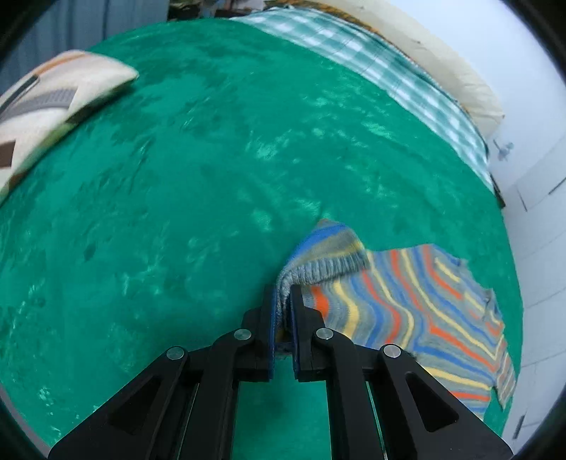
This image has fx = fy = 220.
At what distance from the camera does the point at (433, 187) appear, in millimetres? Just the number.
401
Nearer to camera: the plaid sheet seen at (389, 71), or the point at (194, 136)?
point at (194, 136)
